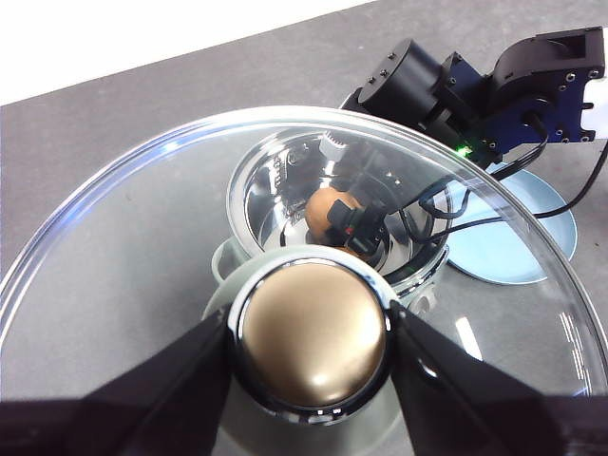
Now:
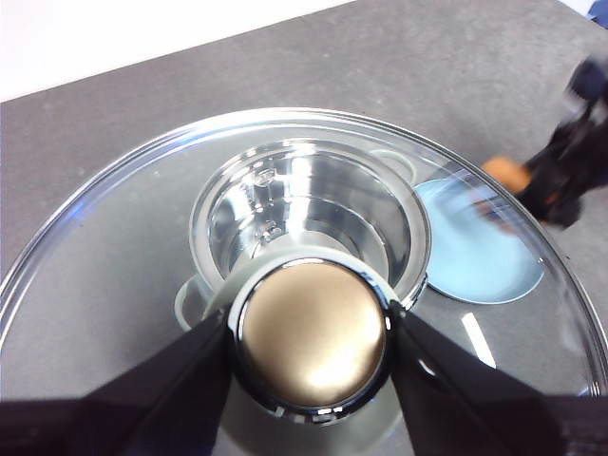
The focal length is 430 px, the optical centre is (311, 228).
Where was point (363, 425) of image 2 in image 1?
moved
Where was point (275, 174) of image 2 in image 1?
[307, 153]
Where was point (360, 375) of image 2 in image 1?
moved
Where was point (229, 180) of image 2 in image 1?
[264, 154]
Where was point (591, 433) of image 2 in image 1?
on the gripper
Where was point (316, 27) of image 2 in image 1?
[353, 20]
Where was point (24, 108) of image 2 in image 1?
[81, 94]
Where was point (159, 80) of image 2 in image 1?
[203, 70]
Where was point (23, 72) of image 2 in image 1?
[81, 60]
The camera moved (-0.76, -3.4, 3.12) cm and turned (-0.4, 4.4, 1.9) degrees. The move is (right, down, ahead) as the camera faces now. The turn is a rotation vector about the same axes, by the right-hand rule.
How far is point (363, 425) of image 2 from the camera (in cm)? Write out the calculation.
In image 1: it moved, so can't triangulate
Depth by eye ≈ 10.3 cm
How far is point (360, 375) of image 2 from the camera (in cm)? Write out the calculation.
In image 1: it moved, so can't triangulate
Depth by eye ≈ 9.6 cm
